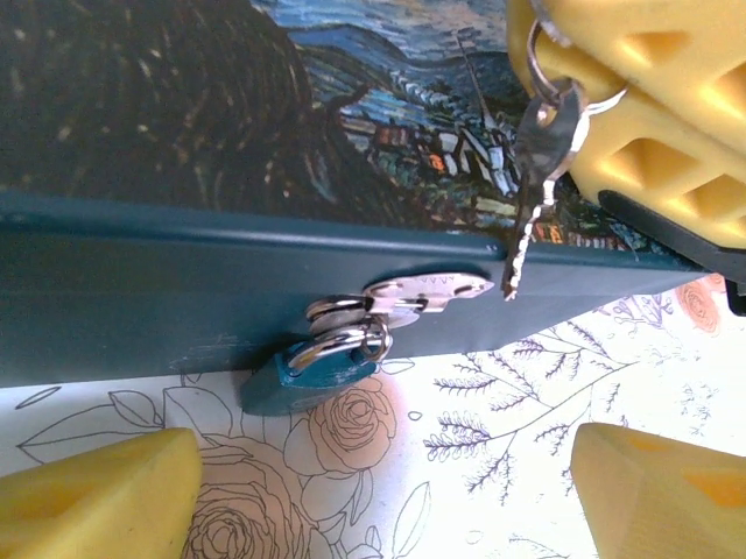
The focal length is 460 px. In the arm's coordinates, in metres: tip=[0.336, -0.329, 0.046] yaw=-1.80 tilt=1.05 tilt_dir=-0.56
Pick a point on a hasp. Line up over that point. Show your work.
Hasp: pixel (408, 291)
Spot straight below the gripper: (331, 463)
Gap right in the picture ~ -0.013 m (measured parallel to the ground, though from here the point appears right of the landing spot)
Gap up in the picture ~ 0.017 m
Picture right, in the arm's axes = (cos(yaw), sin(yaw)) = (cos(-1.80), sin(-1.80)) = (-0.227, -0.974)
Picture up, in the arm's axes = (-sin(yaw), cos(yaw)) = (0.974, -0.227)
Move = gap right * picture right + gap up * picture up = -0.013 * (-0.227, -0.974) + 0.017 * (0.974, -0.227) = (0.020, 0.009) m
New position = tip + move = (0.336, -0.329) + (0.020, 0.009) = (0.356, -0.320) m
Distance to move = sqrt(0.020**2 + 0.009**2) = 0.022 m
Already lined up (within 0.02 m)? 0.022 >= 0.02, so no
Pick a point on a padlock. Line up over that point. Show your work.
Padlock: pixel (317, 375)
Spot straight below the gripper: (331, 463)
Gap right in the picture ~ -0.016 m
Gap up in the picture ~ 0.013 m
Picture right, in the arm's axes = (cos(yaw), sin(yaw)) = (cos(-1.80), sin(-1.80)) = (-0.227, -0.974)
Picture up, in the arm's axes = (-sin(yaw), cos(yaw)) = (0.974, -0.227)
Move = gap right * picture right + gap up * picture up = -0.016 * (-0.227, -0.974) + 0.013 * (0.974, -0.227) = (0.016, 0.013) m
New position = tip + move = (0.336, -0.329) + (0.016, 0.013) = (0.352, -0.316) m
Distance to move = sqrt(0.016**2 + 0.013**2) = 0.021 m
Already lined up (within 0.02 m)? 0.021 >= 0.02, so no
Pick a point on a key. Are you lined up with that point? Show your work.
Key: pixel (522, 221)
Spot straight below the gripper: (331, 463)
Gap right in the picture ~ -0.004 m
Gap up in the picture ~ 0.024 m
Picture right, in the arm's axes = (cos(yaw), sin(yaw)) = (cos(-1.80), sin(-1.80)) = (-0.227, -0.974)
Picture up, in the arm's axes = (-sin(yaw), cos(yaw)) = (0.974, -0.227)
Move = gap right * picture right + gap up * picture up = -0.004 * (-0.227, -0.974) + 0.024 * (0.974, -0.227) = (0.024, -0.002) m
New position = tip + move = (0.336, -0.329) + (0.024, -0.002) = (0.360, -0.331) m
Distance to move = sqrt(0.024**2 + (-0.002)**2) = 0.024 m
Lined up (within 0.02 m)? 0.024 >= 0.02, so no
